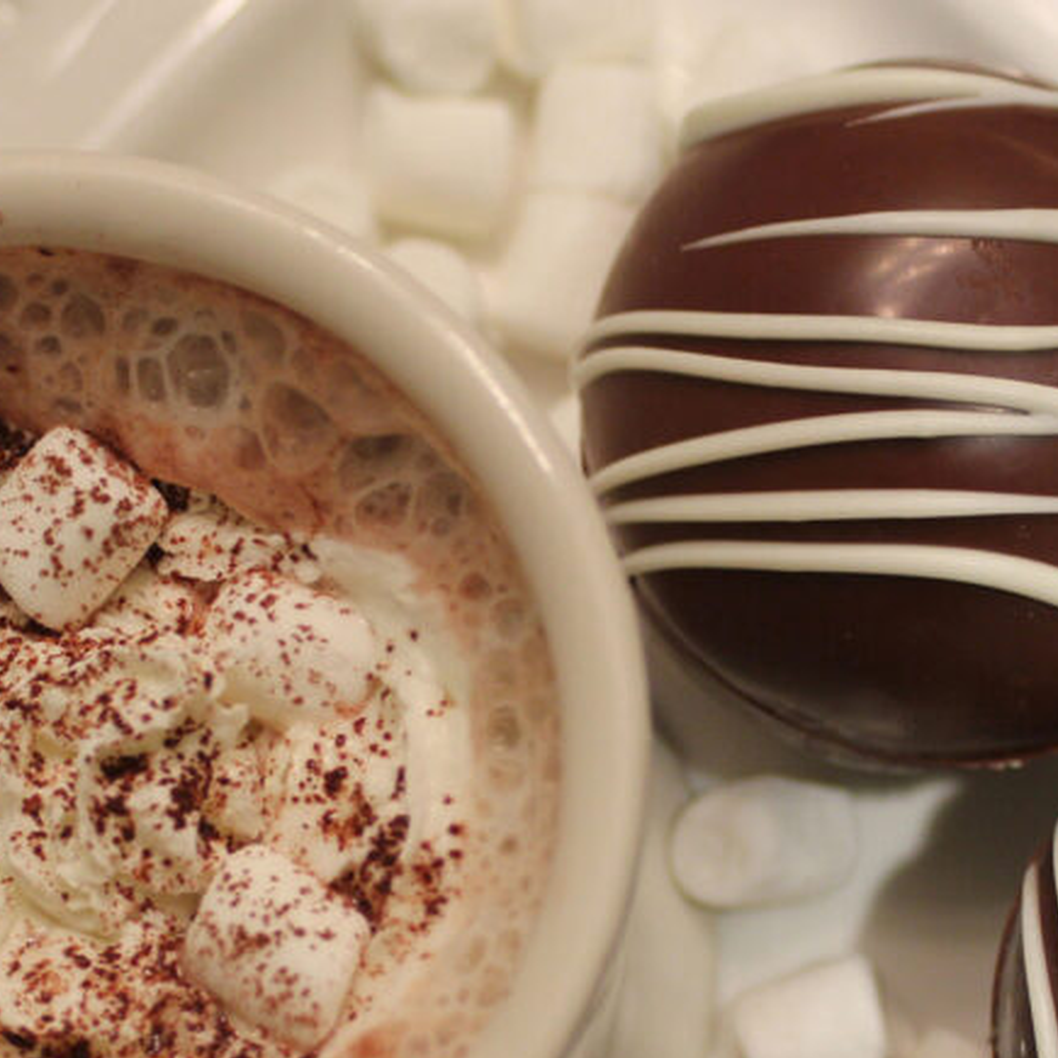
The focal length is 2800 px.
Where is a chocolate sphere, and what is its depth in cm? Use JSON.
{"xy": [937, 412], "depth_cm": 22.3}
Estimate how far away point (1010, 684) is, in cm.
23.1
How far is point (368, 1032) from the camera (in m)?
0.204
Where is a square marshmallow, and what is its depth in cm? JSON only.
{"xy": [276, 947], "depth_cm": 20.0}
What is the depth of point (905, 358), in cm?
22.4
